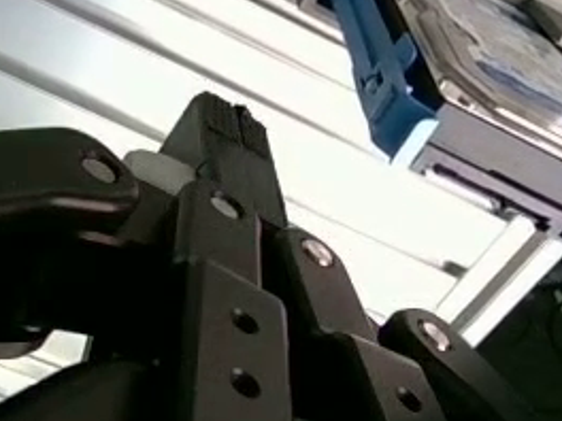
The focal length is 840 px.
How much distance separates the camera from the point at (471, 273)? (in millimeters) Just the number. 451
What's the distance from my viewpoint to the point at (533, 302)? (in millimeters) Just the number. 1524
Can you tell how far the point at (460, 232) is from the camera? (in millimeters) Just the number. 436
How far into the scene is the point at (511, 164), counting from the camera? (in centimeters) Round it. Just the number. 23
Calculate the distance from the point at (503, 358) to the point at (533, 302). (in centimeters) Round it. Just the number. 13
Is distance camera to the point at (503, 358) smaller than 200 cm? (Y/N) Y
